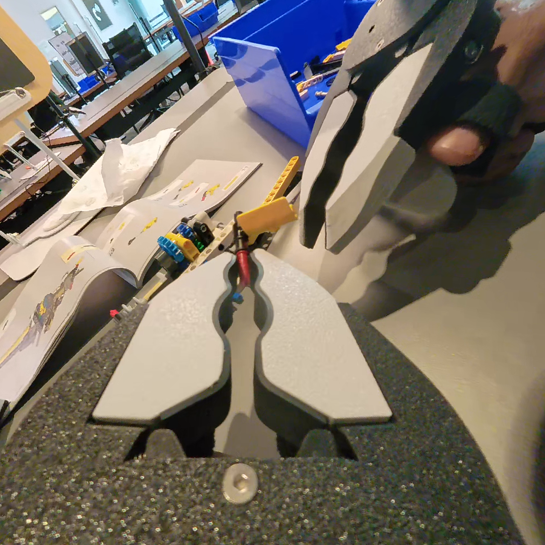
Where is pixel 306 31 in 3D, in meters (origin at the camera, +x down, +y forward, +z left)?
(-0.357, 0.462, -0.046)

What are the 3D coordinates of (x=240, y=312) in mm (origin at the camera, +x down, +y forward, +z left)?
(28, 214, 24)

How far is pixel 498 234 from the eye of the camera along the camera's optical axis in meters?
0.188

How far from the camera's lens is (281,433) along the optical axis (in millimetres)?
73

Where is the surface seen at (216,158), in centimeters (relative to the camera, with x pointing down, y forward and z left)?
(-15.5, 40.9, 8.0)

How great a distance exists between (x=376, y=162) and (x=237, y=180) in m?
0.228

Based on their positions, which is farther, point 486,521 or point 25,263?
point 25,263

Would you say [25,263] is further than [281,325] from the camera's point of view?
Yes

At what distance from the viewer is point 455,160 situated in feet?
0.464

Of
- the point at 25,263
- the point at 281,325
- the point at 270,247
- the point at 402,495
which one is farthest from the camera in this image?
the point at 25,263

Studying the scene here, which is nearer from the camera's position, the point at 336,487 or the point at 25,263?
the point at 336,487

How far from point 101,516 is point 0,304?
454mm

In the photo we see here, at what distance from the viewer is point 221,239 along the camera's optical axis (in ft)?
0.693

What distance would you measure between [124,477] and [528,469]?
0.142 metres

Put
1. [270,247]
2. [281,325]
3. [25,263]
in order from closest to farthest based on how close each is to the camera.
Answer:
[281,325], [270,247], [25,263]

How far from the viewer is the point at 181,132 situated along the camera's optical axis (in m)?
0.541

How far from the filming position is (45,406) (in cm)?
6.1

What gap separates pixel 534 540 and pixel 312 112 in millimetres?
277

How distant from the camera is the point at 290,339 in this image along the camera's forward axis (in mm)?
83

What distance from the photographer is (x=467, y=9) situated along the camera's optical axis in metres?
0.124

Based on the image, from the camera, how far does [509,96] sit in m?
0.140

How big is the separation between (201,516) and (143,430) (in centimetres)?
2.2

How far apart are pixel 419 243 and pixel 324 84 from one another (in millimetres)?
322
